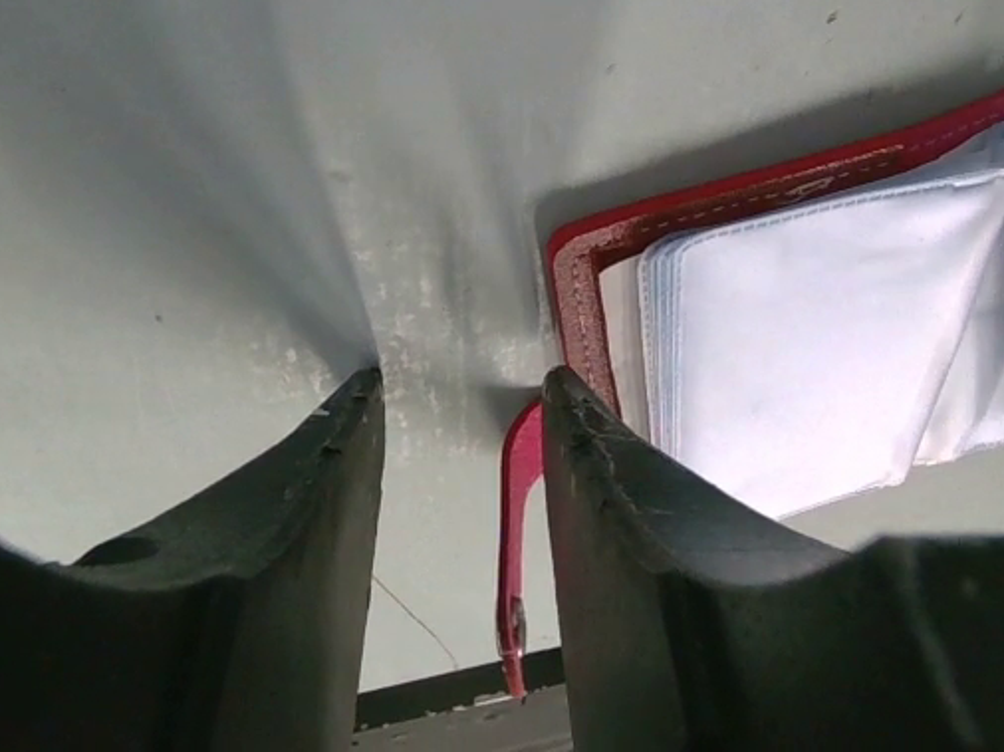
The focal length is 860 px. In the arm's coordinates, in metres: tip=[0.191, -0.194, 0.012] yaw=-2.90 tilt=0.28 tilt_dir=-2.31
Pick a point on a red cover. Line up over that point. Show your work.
Red cover: pixel (620, 231)
Spot straight below the gripper: (451, 366)
Offset right in the image ≈ 0.028 m
Offset up in the image ≈ 0.027 m
Image right, in the arm's axes = (cos(yaw), sin(yaw)) = (cos(-2.90), sin(-2.90)) = (-0.971, -0.239)
Image up, in the arm's axes = (-sin(yaw), cos(yaw)) = (0.239, -0.971)
Move = offset right × image right + offset up × image up = 0.028 × (-0.971, -0.239) + 0.027 × (0.239, -0.971) = (-0.021, -0.033) m
New position = tip + move = (0.191, -0.194) + (-0.021, -0.033) = (0.170, -0.227) m
Length of the move = √((-0.021)² + (-0.033)²) = 0.039 m
Already lined up (within 0.02 m)? 0.039 ≥ 0.02, so no
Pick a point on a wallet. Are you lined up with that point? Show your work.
Wallet: pixel (784, 320)
Spot straight below the gripper: (451, 366)
Offset right in the image ≈ 0.059 m
Offset up in the image ≈ 0.006 m
Image right, in the arm's axes = (cos(yaw), sin(yaw)) = (cos(-2.90), sin(-2.90)) = (-0.971, -0.239)
Image up, in the arm's axes = (-sin(yaw), cos(yaw)) = (0.239, -0.971)
Move = offset right × image right + offset up × image up = 0.059 × (-0.971, -0.239) + 0.006 × (0.239, -0.971) = (-0.056, -0.020) m
New position = tip + move = (0.191, -0.194) + (-0.056, -0.020) = (0.135, -0.214) m
Length of the move = √((-0.056)² + (-0.020)²) = 0.059 m
Lined up (within 0.02 m)? 0.059 ≥ 0.02, so no
